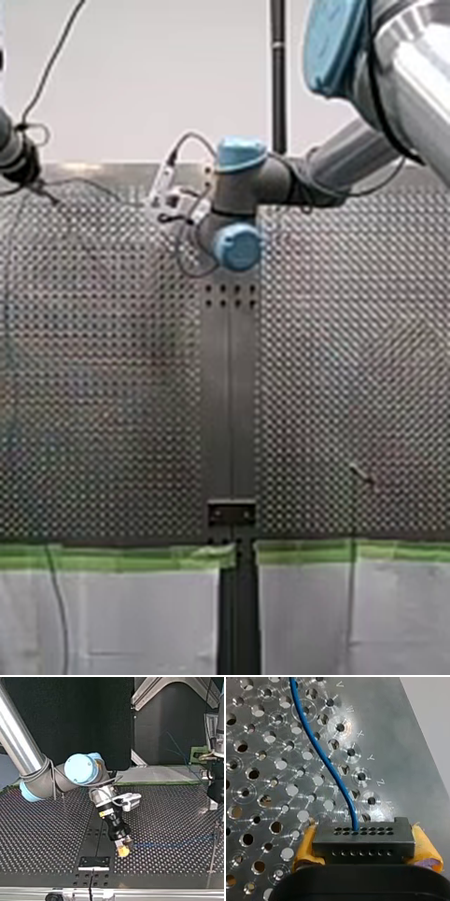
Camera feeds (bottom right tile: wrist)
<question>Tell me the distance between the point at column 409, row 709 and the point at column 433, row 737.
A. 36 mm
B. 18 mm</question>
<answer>A</answer>
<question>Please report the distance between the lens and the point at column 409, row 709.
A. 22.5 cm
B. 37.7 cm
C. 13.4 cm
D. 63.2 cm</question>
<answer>A</answer>
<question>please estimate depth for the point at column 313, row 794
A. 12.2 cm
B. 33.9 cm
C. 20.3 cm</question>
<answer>C</answer>
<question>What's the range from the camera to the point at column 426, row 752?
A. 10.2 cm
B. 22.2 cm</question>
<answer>B</answer>
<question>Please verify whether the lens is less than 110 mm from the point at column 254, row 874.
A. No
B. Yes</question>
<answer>A</answer>
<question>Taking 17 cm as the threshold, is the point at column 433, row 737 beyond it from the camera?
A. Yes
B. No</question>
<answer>A</answer>
